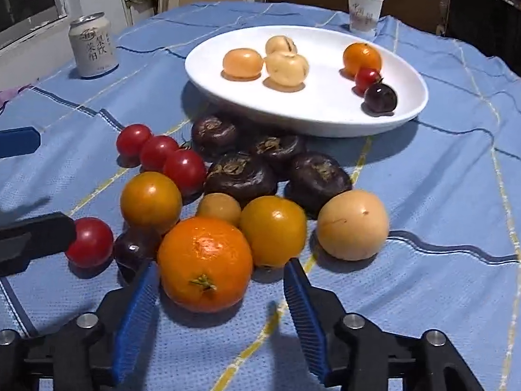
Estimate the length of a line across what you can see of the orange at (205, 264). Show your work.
True span: about 4.3 cm
Opposite edges: (205, 217), (205, 312)
Apparent span = 312 - 217 = 95 px
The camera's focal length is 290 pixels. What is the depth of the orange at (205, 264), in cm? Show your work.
Distance = focal length * true span / apparent span = 290 * 4.3 / 95 = 13.1 cm
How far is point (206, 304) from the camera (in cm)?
12.0
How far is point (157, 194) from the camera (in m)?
0.160
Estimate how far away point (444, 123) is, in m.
0.245
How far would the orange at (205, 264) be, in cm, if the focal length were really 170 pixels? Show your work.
Distance = focal length * true span / apparent span = 170 * 4.3 / 95 = 7.7 cm
